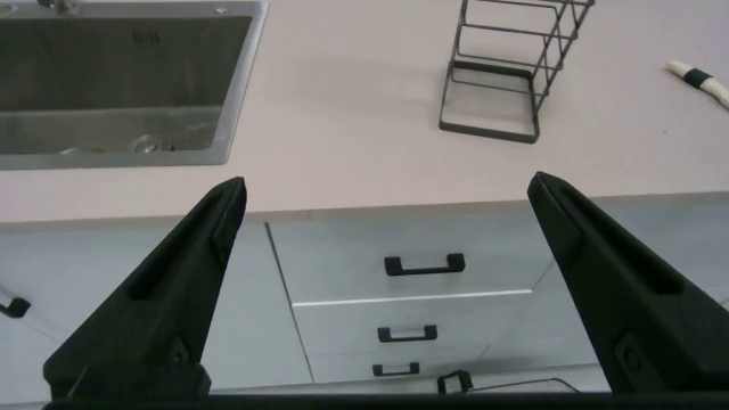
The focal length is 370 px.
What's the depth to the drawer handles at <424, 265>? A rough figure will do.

47cm

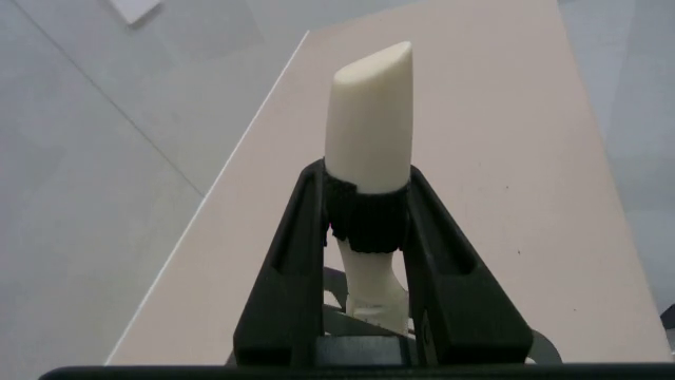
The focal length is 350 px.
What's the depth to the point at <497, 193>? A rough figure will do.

41cm

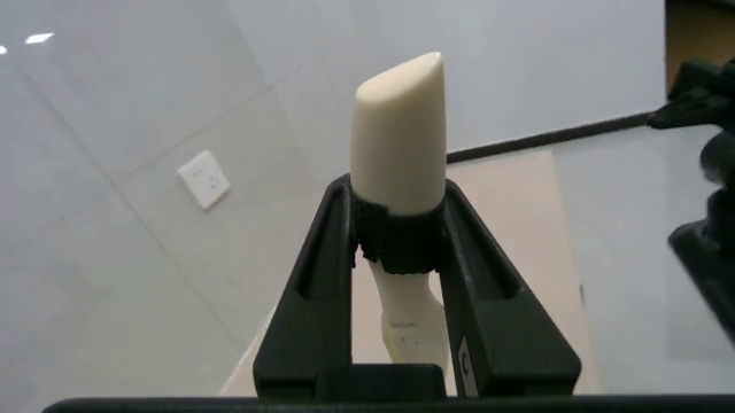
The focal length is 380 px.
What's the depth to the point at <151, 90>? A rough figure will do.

66cm

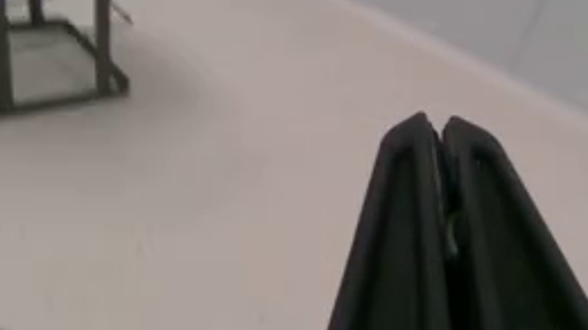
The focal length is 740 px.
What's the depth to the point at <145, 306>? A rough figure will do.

38cm

